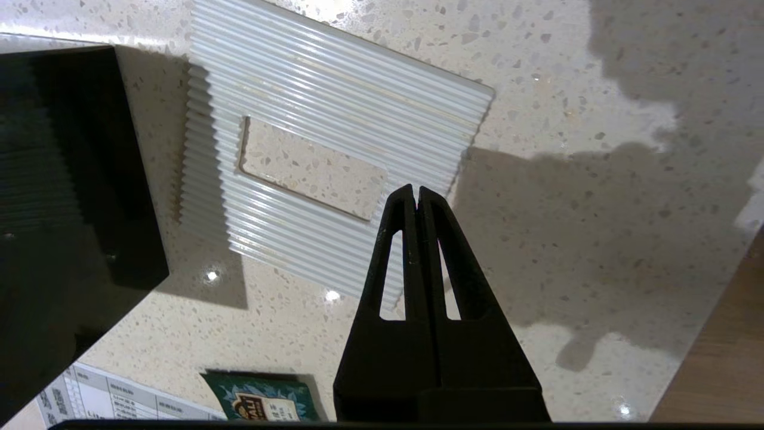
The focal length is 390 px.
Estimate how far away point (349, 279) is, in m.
0.211
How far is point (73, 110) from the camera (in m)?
0.164
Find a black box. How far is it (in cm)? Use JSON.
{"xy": [65, 197], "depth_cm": 16.6}
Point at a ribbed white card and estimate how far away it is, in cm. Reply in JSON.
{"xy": [334, 119], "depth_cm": 17.2}
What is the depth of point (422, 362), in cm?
7.6
